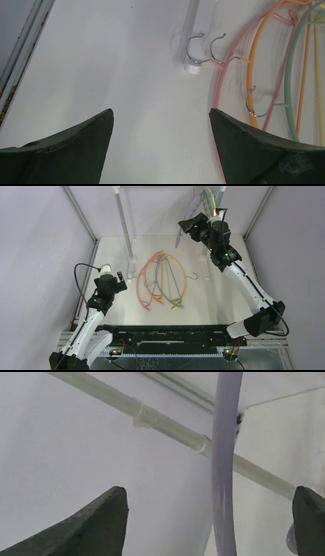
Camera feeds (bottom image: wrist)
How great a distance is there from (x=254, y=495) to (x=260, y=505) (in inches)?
1.24

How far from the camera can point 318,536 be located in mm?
109

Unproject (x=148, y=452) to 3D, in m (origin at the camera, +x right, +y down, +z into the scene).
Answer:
(-0.028, -0.026, 0.890)

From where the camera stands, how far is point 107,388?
439 mm

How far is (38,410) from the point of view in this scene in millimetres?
787

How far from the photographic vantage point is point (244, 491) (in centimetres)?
80.4

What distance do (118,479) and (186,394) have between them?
0.855 ft

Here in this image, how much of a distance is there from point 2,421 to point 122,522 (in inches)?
26.79

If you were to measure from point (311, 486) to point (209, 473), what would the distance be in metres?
0.359

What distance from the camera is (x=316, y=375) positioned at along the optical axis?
68.9cm

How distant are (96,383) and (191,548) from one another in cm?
59.3

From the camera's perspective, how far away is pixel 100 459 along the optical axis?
2.752ft

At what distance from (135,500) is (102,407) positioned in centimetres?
21.4

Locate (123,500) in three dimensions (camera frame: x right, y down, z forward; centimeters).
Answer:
(-1.4, 1.3, 14.4)

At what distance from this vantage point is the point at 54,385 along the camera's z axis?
2.633 feet

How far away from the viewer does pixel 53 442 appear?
2.617 ft

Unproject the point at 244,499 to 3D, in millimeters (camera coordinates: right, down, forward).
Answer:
(172, 74, 794)

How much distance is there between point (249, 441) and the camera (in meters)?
0.854
